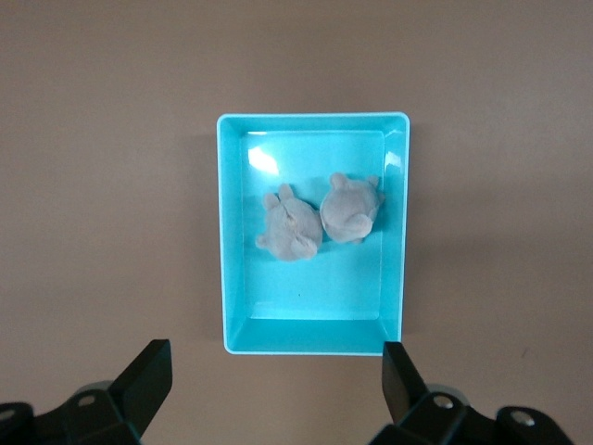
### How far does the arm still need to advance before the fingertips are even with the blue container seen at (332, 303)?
0.416 meters.

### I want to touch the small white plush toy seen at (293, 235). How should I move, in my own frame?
Right 0.001 meters / up 0.020 meters / forward 0.337 meters.

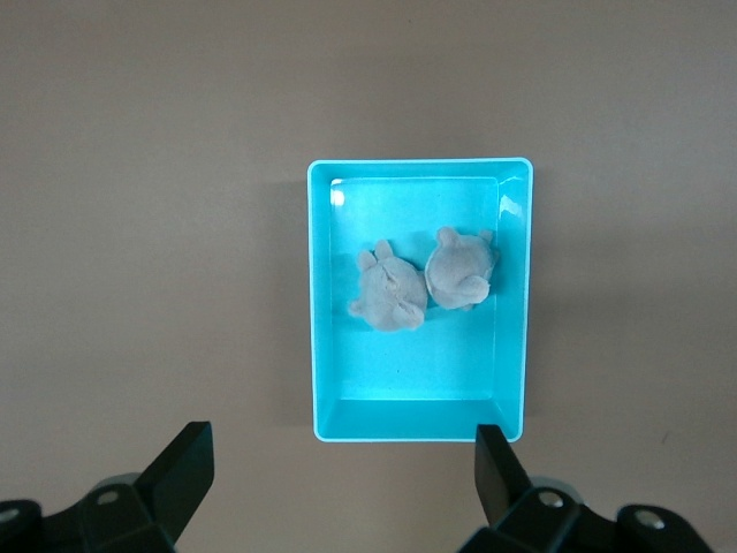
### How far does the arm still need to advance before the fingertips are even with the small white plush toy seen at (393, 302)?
0.363 meters.

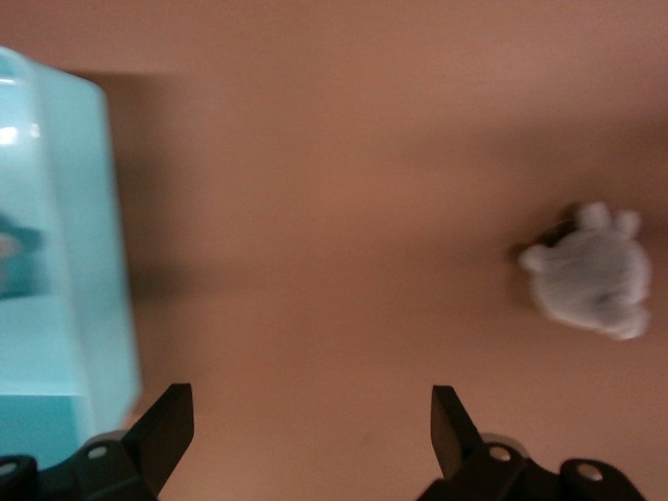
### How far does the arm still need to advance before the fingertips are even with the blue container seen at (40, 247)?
0.207 meters.

